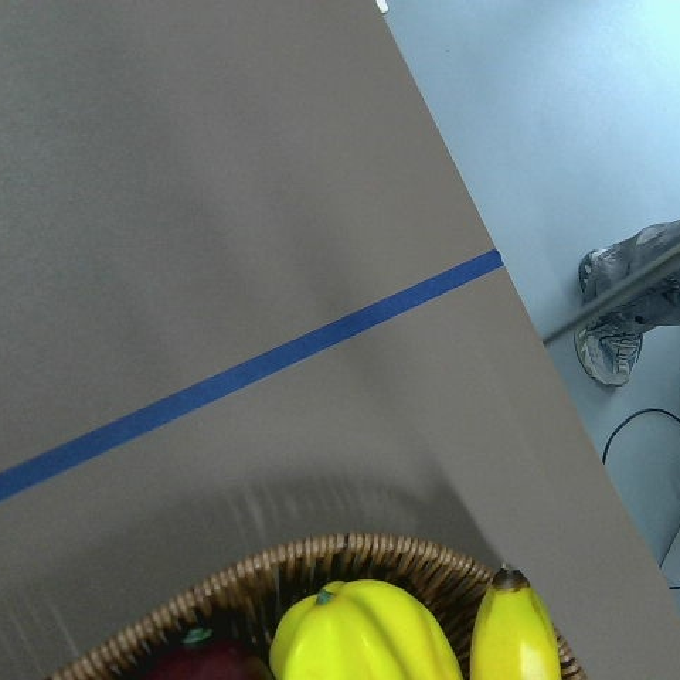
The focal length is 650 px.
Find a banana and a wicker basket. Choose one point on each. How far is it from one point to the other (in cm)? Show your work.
Banana: at (513, 636), depth ≈ 23.4 cm
Wicker basket: at (242, 601), depth ≈ 24.0 cm
Offset across the image ≈ 9.9 cm
Depth offset = 24.0 − 23.4 = 0.6 cm
Total distance = √(offset across the image² + depth offset²) = √(9.9² + 0.6²) = 9.9 cm
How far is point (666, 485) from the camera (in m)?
1.350
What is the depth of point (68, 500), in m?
0.260
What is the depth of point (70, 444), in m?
0.263
